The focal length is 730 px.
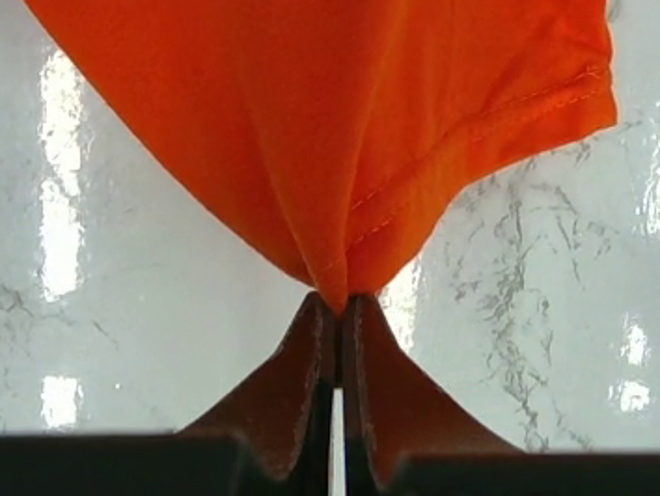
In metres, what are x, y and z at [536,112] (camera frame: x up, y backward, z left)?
(0.038, -0.203, -0.058)

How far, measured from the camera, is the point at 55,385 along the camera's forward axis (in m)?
0.210

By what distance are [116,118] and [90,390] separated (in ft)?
0.255

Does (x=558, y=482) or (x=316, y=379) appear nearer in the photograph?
(x=558, y=482)

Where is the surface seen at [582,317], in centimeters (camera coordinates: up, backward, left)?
(-2.2, -23.2, -8.1)

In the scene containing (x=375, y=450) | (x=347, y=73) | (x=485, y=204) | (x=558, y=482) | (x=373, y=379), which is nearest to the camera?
(x=558, y=482)

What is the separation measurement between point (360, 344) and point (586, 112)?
0.128m

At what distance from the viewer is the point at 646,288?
0.233 meters

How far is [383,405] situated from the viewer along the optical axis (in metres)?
0.090

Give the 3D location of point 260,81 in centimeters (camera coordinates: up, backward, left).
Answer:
(4.1, -17.8, 1.7)

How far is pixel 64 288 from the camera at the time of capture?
0.204 metres

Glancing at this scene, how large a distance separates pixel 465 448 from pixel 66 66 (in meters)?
0.158

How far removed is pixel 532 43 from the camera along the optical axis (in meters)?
0.200

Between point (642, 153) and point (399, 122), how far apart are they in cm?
8.9

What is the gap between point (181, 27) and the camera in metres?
0.184

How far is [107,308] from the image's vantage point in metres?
0.207

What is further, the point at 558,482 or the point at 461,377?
the point at 461,377

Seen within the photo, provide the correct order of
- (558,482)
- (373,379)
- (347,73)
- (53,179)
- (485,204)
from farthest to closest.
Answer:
(485,204)
(53,179)
(347,73)
(373,379)
(558,482)

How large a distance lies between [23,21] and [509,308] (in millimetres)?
161

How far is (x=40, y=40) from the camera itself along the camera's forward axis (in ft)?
0.620

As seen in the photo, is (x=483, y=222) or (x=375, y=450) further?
(x=483, y=222)

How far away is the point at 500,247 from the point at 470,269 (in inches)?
0.45

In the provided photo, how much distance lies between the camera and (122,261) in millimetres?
205
